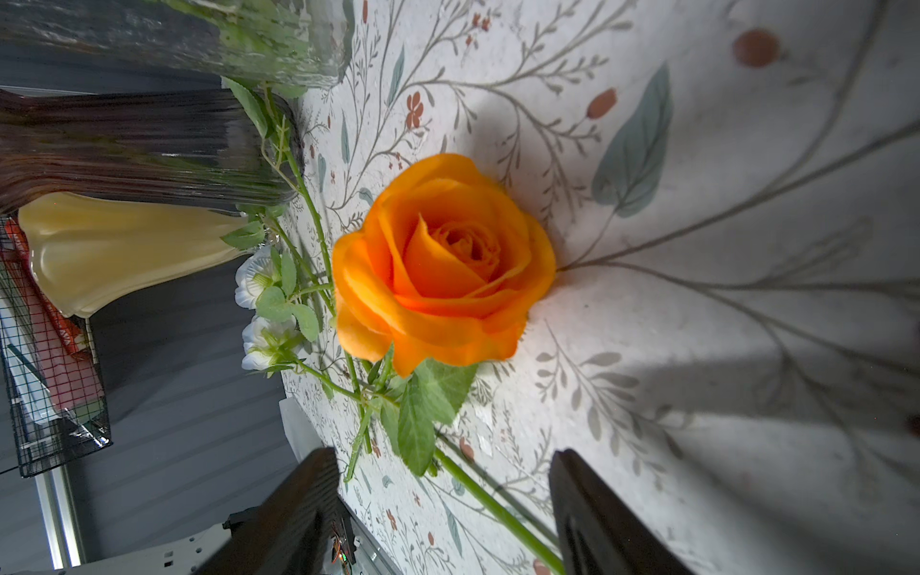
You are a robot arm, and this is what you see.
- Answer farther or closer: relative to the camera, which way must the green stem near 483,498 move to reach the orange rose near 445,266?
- closer
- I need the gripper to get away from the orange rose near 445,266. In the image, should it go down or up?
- down
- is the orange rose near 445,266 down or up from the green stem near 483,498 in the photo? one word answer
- up
